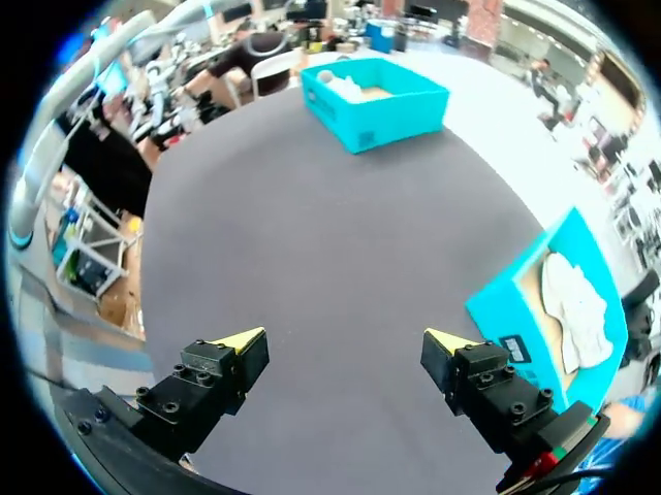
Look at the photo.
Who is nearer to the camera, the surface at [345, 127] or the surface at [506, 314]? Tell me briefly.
The surface at [506, 314], it seems.

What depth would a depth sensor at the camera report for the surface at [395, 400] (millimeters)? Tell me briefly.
The camera is 271 millimeters from the surface at [395, 400].

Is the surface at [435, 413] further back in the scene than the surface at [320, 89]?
No.

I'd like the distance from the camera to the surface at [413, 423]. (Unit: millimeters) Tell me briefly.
It's about 251 millimeters away.

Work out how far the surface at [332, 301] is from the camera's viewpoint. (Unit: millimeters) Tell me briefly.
I'd say 344 millimeters.

